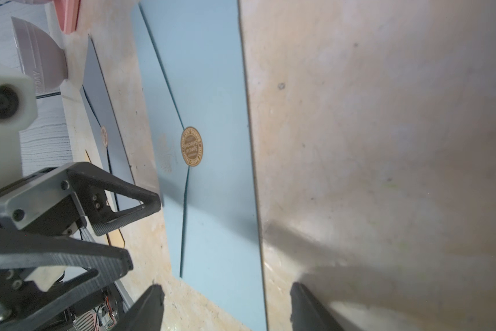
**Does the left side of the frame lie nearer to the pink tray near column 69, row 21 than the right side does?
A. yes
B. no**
A

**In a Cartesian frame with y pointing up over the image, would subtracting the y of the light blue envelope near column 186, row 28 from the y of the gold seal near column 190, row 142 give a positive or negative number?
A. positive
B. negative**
B

